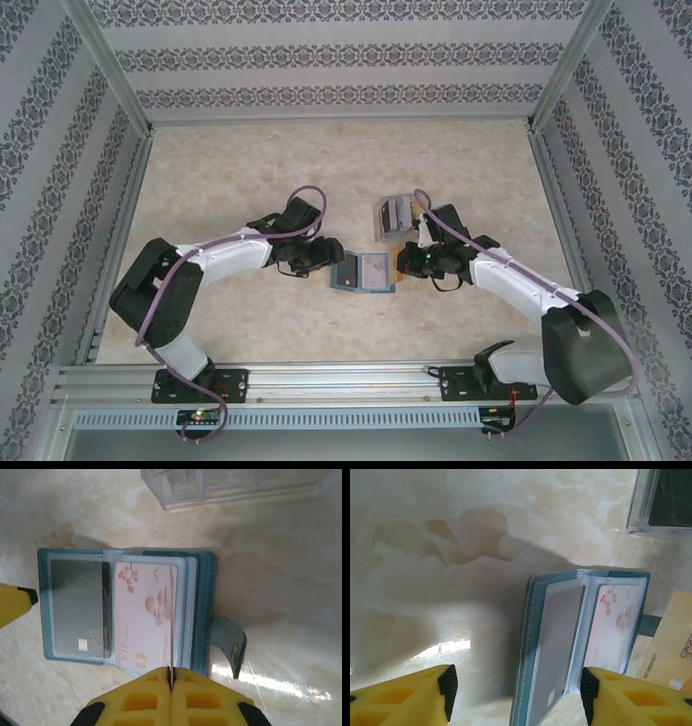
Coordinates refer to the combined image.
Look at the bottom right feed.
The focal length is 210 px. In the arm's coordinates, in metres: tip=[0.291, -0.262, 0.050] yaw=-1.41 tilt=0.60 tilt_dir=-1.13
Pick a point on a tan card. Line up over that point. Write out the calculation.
Tan card: pixel (670, 643)
Spot straight below the gripper: (485, 642)
Error right in the image ≈ 0.141 m
Error up in the image ≈ -0.023 m
Image right, in the arm's axes = (cos(yaw), sin(yaw)) = (cos(-1.41), sin(-1.41)) = (0.160, -0.987)
Image up, in the arm's axes = (-sin(yaw), cos(yaw)) = (0.987, 0.160)
Move = error right × image right + error up × image up = 0.141 × (0.160, -0.987) + (-0.023) × (0.987, 0.160) = (0.000, -0.143) m
New position = tip + move = (0.291, -0.262) + (0.000, -0.143) = (0.291, -0.405) m
Distance to move = √(0.000² + (-0.143)²) = 0.143 m
Lined up before the move (within 0.02 m)? 0.143 ≥ 0.02, so no
